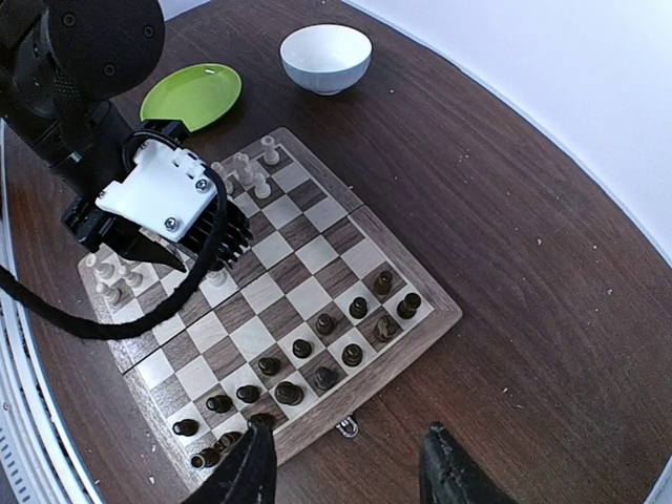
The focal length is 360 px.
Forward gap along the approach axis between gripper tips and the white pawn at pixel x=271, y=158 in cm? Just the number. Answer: 31
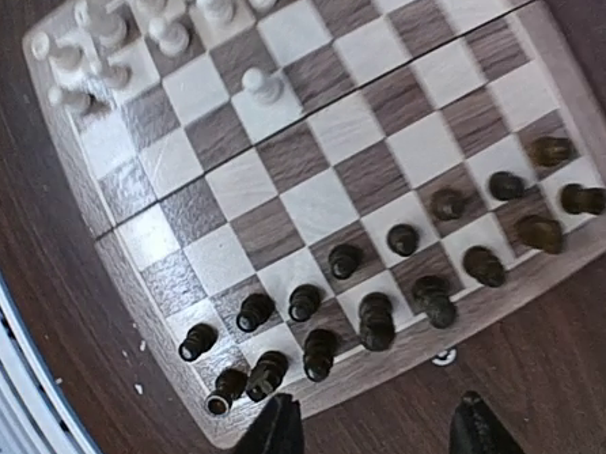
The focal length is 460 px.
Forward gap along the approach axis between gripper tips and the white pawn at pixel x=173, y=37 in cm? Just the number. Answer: 17
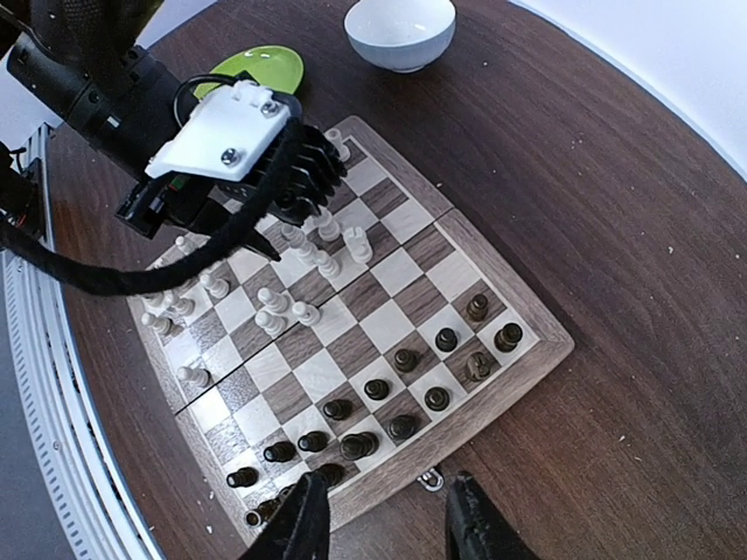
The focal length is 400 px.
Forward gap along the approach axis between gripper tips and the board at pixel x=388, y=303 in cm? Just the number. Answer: 20
